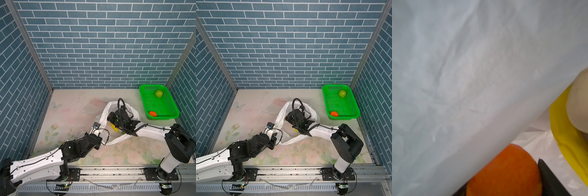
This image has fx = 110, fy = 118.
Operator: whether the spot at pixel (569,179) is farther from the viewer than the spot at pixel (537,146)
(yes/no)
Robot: no
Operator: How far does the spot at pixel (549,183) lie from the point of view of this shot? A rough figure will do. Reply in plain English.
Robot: That's 6 cm.
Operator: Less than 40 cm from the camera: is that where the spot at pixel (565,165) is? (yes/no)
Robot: yes
